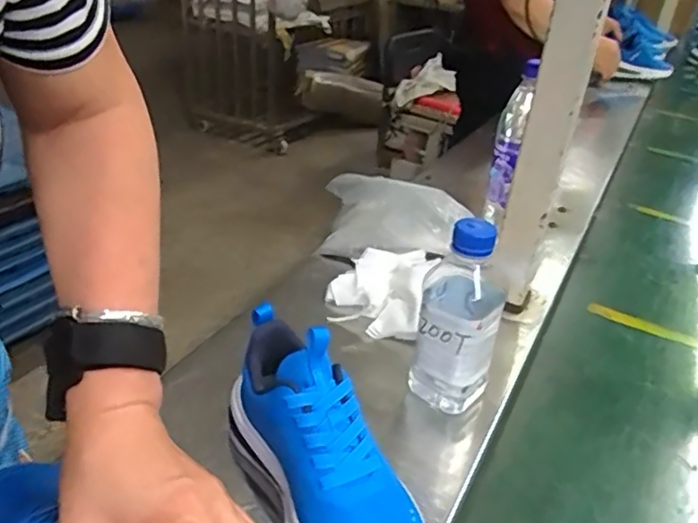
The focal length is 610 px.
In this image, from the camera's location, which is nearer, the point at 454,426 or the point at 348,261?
the point at 454,426

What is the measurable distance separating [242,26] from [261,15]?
10.2 centimetres

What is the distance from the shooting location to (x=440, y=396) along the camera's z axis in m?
0.51

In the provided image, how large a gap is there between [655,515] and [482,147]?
1.40 m

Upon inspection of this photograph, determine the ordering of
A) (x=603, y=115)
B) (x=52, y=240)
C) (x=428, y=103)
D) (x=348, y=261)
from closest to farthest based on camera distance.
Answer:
(x=52, y=240) → (x=348, y=261) → (x=603, y=115) → (x=428, y=103)

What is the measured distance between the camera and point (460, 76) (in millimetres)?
1639

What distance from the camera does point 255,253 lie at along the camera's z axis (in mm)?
2238

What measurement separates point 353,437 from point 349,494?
3.6cm

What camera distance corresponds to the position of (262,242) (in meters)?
2.27

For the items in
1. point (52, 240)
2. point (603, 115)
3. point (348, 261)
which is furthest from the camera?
point (603, 115)

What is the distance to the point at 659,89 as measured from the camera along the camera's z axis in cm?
183.9

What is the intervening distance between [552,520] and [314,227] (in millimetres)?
1859

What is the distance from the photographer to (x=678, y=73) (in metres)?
1.92

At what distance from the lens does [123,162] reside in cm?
34.0

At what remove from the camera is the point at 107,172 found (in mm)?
333

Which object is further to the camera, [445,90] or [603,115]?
[445,90]

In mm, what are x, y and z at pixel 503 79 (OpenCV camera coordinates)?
(372, -439, 1476)

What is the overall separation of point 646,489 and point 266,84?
2.46 metres

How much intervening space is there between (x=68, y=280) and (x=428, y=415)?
0.31 m

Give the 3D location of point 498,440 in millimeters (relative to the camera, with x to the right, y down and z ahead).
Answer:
(127, 151, 513)

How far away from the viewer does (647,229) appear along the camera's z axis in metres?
0.92

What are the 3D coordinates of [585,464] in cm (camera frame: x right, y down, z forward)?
(19.7, 16.9, 50.3)

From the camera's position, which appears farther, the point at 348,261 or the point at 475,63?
the point at 475,63
